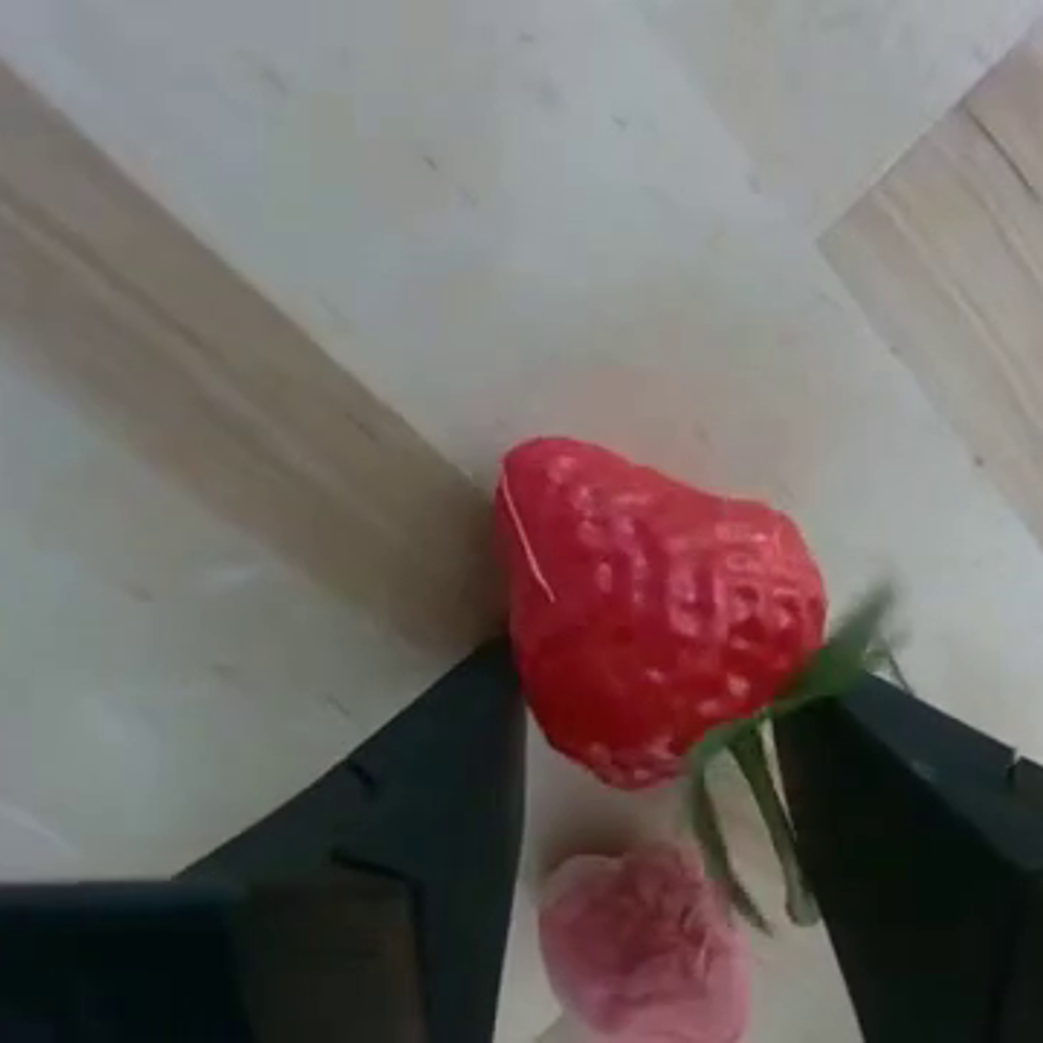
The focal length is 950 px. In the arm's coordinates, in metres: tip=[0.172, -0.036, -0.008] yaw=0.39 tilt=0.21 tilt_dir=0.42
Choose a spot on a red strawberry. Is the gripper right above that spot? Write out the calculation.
Red strawberry: at (667, 592)
Spot straight below the gripper: (677, 680)
Offset right in the image ≈ -0.006 m
Offset up in the image ≈ 0.019 m
Image right, in the arm's axes = (cos(yaw), sin(yaw)) = (cos(0.39), sin(0.39)) = (0.925, 0.380)
Image up, in the arm's axes = (-sin(yaw), cos(yaw)) = (-0.380, 0.925)
Move = offset right × image right + offset up × image up = -0.006 × (0.925, 0.380) + 0.019 × (-0.380, 0.925) = (-0.013, 0.015) m
Goal = tip + move = (0.172, -0.036) + (-0.013, 0.015) = (0.159, -0.021) m
Length of the move = √((-0.013)² + 0.015²) = 0.01985 m
Lined up (within 0.02 m)? 0.01985 < 0.02, so yes
